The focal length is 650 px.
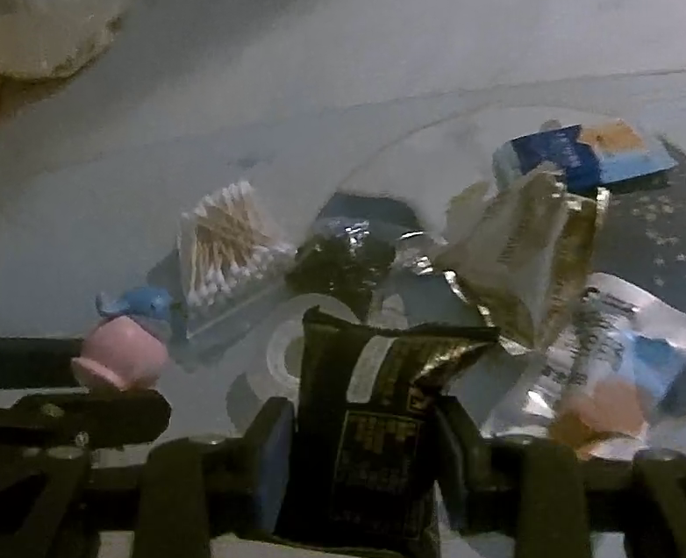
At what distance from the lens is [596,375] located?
26.1cm

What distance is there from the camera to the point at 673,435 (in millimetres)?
250

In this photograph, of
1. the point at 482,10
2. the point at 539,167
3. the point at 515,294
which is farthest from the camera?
the point at 482,10

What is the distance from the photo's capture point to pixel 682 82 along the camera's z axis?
1.258ft

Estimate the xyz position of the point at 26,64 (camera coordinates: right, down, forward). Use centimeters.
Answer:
(-32.8, -21.8, 59.3)

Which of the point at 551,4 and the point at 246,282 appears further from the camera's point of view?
the point at 551,4

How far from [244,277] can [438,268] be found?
4.07 inches

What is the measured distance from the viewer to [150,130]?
1.646 ft

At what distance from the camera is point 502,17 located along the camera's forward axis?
1.570ft

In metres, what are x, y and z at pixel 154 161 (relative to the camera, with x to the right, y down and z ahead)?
(-0.142, -0.087, 0.472)

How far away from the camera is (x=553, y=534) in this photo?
0.069m

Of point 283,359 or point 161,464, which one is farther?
point 283,359

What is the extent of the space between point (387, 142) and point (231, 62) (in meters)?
0.201

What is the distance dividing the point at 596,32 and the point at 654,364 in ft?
0.954

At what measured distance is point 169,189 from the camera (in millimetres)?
447

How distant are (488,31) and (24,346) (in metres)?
0.405

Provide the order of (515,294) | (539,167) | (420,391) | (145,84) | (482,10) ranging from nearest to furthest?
(420,391) < (515,294) < (539,167) < (482,10) < (145,84)

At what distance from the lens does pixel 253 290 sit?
353mm

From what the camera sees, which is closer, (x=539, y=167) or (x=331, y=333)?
(x=331, y=333)

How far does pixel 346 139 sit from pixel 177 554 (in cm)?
38.3

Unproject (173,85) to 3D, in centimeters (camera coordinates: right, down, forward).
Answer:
(-14.9, -16.8, 54.0)

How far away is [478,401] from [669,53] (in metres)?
0.300

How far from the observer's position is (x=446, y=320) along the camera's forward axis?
31.9 centimetres
